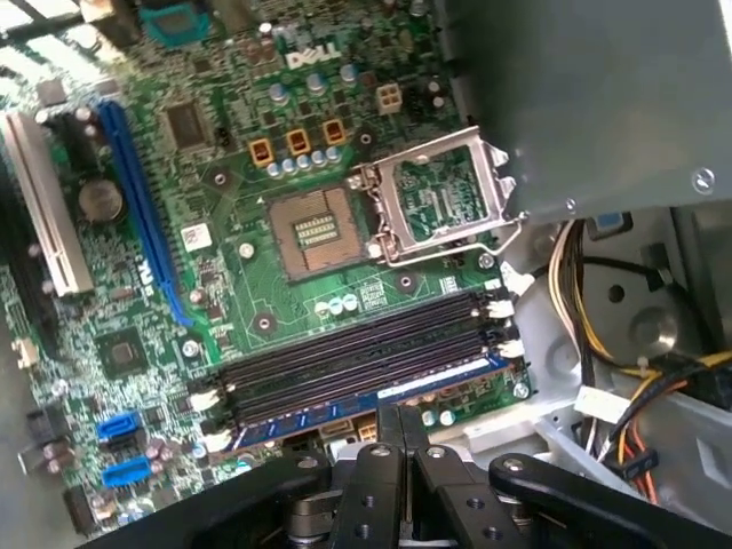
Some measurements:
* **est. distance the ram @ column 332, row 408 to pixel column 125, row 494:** 0.116 metres
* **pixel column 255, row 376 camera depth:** 0.223 metres
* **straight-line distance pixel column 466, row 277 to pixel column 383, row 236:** 0.048 metres
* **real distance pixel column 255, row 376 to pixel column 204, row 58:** 0.157 metres
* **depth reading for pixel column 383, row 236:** 0.227 metres
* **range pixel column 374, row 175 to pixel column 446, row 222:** 0.044 metres
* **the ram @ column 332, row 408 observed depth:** 0.217 metres
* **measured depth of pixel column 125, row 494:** 0.227 metres
